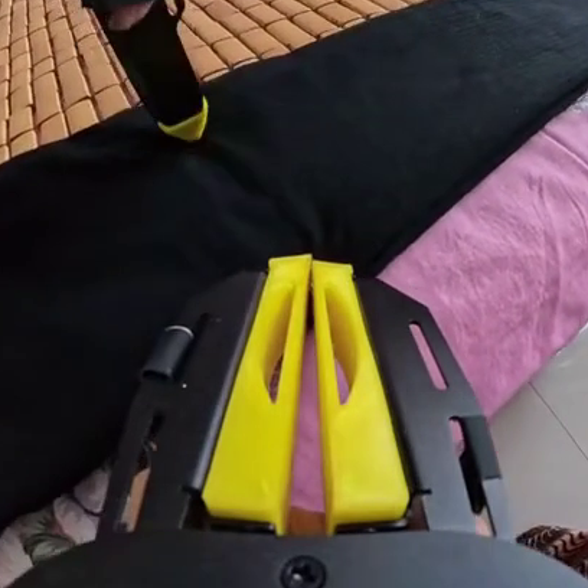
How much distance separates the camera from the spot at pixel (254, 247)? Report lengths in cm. Somewhere near 20.8 centimeters.
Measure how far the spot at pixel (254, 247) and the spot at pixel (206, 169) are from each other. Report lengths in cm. That's roughly 6.3 centimeters.
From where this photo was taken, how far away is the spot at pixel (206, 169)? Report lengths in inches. That's 9.1 inches.
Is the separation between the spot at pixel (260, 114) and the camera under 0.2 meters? no
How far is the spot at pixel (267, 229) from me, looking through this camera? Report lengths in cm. 21.2 centimeters from the camera.
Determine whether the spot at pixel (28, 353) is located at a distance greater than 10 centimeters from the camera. yes
